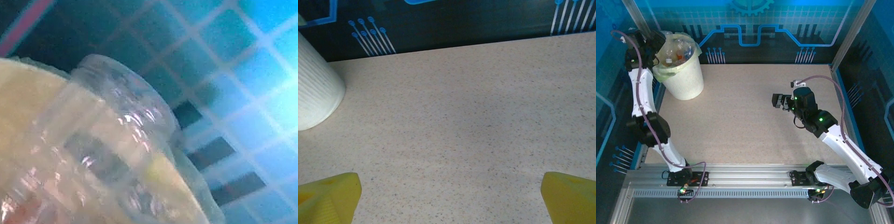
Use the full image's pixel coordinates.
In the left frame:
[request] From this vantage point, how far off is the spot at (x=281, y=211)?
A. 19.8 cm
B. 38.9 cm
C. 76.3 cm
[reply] B.
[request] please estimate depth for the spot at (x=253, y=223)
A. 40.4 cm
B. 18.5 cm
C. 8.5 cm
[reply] A.
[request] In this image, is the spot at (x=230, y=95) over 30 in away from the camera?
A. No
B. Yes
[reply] A.
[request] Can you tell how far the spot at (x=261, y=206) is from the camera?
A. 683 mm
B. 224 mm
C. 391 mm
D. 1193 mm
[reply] C.
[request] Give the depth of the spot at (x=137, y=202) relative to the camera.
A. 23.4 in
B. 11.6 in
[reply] B.
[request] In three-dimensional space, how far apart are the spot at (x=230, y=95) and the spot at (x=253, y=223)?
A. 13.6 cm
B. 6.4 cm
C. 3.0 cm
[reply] A.
